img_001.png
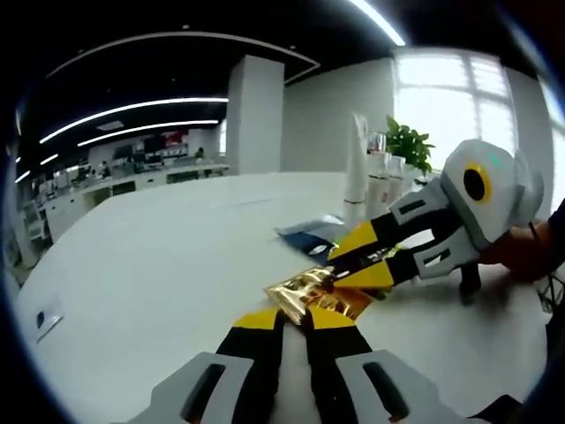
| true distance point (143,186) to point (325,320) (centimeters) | 230.3 |
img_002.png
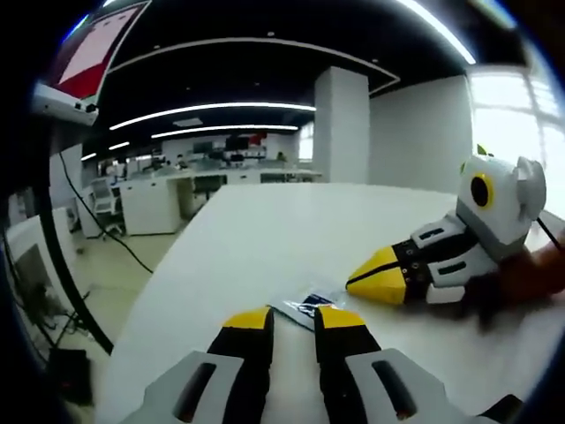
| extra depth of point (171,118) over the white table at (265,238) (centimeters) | 374.8 |
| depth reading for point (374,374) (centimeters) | 4.4 |
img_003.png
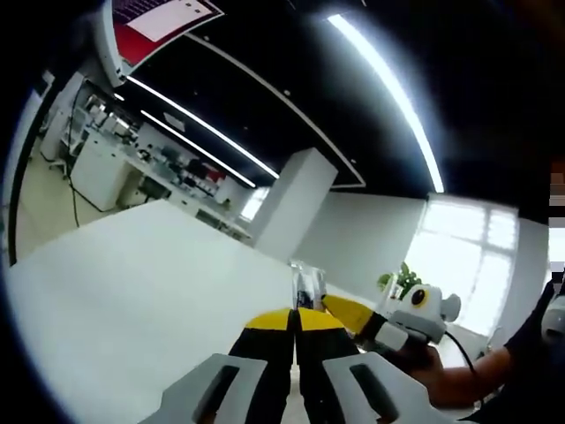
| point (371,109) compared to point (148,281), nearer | point (148,281) |
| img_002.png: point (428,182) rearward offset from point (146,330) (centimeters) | 220.7 |
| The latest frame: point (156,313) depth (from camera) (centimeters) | 12.5 |
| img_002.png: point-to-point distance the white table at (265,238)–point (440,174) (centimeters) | 295.7 |
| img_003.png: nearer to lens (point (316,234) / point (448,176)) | point (448,176) |
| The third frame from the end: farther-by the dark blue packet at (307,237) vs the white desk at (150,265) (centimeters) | 7.1 |
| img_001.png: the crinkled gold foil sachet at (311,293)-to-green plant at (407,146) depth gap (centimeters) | 60.3 |
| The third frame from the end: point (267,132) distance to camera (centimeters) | 259.5 |
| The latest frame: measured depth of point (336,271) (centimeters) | 319.6 |
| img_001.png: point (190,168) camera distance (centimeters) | 221.3 |
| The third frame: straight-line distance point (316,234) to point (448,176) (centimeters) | 292.3 |
